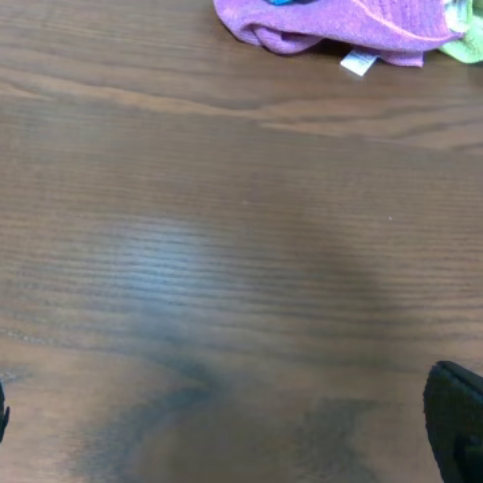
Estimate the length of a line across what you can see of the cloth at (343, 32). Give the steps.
Physical span ≈ 18.5 cm
Edge pixels: (232, 32), (454, 32)
Apparent span = 454 - 232 = 222 px
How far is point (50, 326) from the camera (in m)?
0.20
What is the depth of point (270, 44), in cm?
34.0
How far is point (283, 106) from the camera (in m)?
0.32
